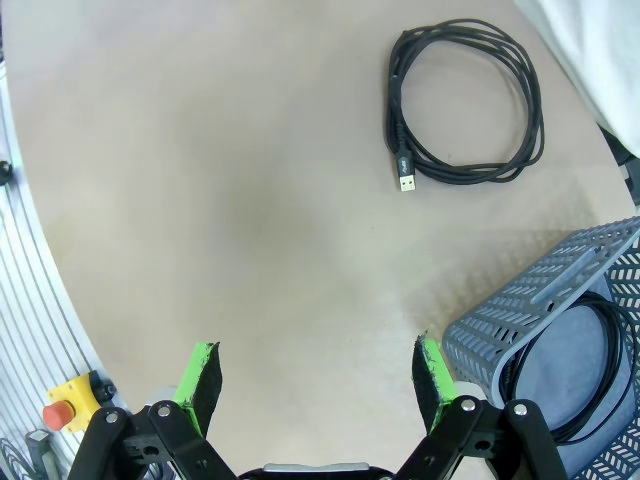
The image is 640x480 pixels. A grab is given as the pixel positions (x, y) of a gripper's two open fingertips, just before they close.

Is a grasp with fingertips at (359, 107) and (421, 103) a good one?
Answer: Yes

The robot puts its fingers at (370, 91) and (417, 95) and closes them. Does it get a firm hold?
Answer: Yes

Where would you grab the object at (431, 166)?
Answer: [[372, 105], [411, 103]]

